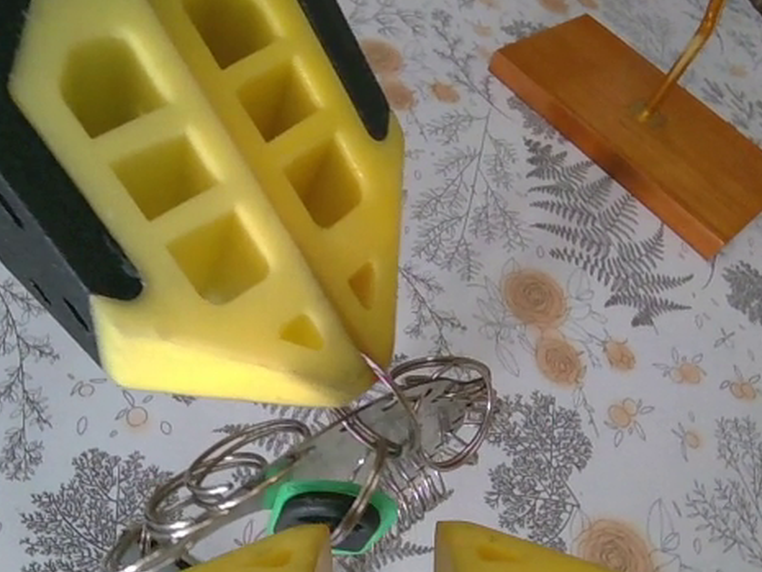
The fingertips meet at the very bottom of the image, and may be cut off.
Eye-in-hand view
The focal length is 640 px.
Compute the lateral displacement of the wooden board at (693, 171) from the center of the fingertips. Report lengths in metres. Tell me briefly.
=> From here, 0.223m right.
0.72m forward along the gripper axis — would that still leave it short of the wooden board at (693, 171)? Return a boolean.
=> false
